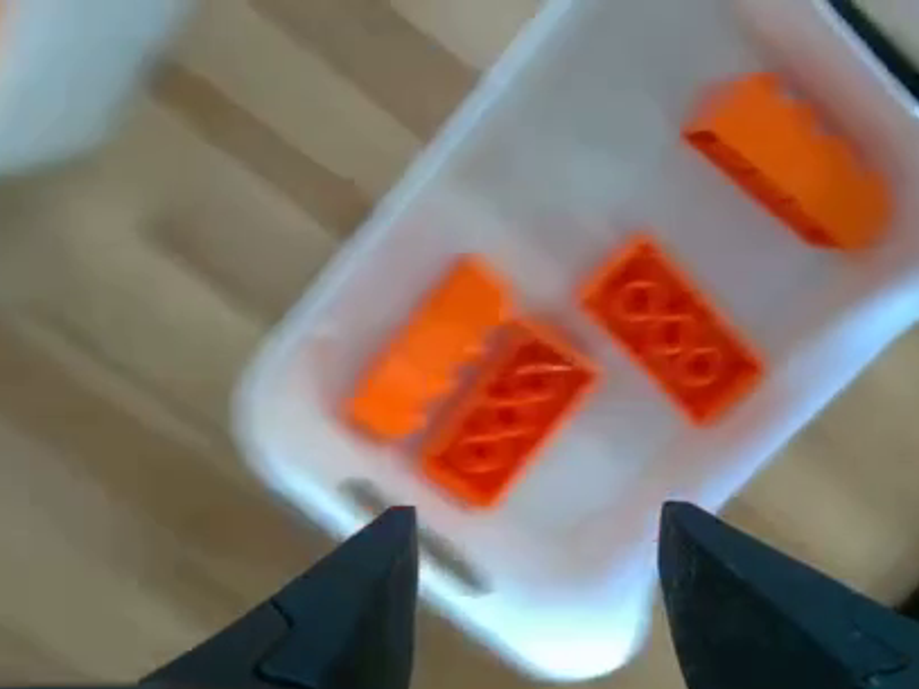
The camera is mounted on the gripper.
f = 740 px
Q: gripper aperture needed for the red-orange studded plastic brick near [651, 308], in cm?
A: Around 3.0 cm.
Q: I'd like the real length of the red-orange studded plastic brick near [651, 308], please. [cm]
A: Around 6.7 cm.
